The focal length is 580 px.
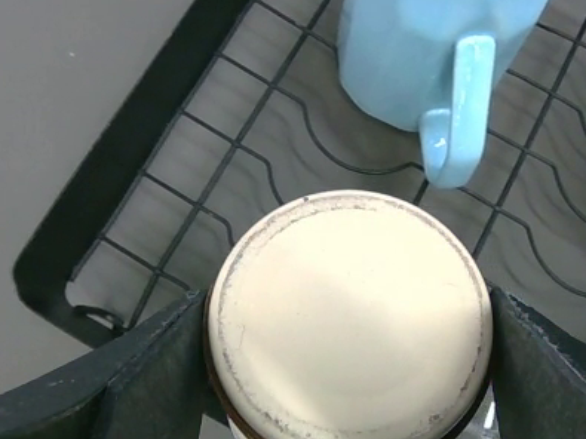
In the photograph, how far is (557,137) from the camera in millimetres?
288

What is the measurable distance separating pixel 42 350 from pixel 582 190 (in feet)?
0.908

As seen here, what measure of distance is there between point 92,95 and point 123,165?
68 millimetres

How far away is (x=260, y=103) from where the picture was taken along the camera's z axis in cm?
29.2

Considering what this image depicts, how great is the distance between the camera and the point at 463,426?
0.383 ft

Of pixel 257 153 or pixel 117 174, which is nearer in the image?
pixel 117 174

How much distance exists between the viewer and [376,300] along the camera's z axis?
0.415 feet

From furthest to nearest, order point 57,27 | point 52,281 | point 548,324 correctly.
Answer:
point 57,27 → point 52,281 → point 548,324

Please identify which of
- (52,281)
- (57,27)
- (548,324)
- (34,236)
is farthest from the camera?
(57,27)

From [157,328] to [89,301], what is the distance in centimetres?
17.7

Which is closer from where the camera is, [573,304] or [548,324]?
[548,324]

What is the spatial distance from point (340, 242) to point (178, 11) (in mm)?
239

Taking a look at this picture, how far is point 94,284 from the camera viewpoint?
0.280 m

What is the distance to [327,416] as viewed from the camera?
115 millimetres

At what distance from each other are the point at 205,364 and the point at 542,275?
0.657 ft

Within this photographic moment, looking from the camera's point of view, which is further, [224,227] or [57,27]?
[57,27]

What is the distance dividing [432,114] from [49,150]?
0.637 ft

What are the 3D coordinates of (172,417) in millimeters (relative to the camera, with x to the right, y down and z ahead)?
(-23, 39, 115)

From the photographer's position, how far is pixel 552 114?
11.44 inches

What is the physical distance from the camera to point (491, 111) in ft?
0.957

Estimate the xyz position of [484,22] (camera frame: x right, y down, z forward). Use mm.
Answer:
(67, -69, 197)

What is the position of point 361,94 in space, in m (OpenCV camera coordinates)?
(0.033, -0.060, 0.277)

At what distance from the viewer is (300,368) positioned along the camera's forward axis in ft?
0.392
